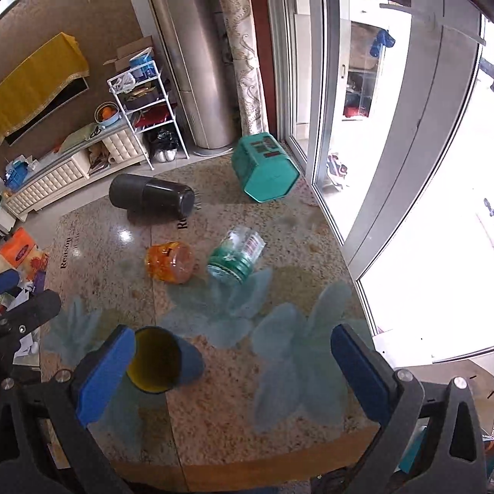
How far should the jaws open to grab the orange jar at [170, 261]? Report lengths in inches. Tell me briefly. A gripper closing on the orange jar at [170, 261] needs an opening of about 3.2 in.
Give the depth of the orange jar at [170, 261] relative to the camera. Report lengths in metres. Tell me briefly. Relative to the camera, the orange jar at [170, 261] sits at a depth of 0.332 m.
